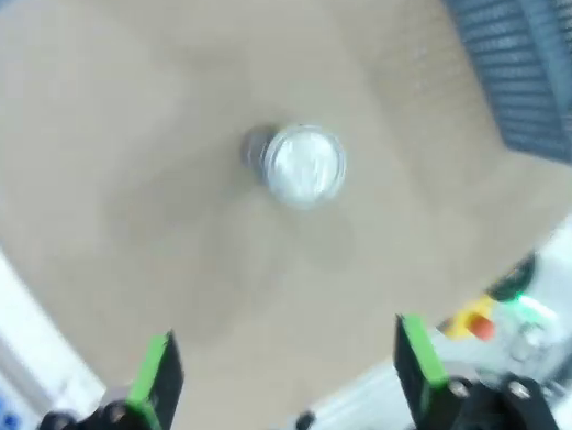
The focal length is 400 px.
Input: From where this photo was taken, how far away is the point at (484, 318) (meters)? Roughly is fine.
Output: 0.59
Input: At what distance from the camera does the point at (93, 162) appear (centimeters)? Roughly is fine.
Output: 35
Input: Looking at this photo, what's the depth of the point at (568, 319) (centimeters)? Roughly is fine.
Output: 59
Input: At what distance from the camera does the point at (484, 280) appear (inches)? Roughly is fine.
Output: 20
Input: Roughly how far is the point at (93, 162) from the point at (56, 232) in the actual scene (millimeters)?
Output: 83
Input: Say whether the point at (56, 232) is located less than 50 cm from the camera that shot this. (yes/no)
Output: yes
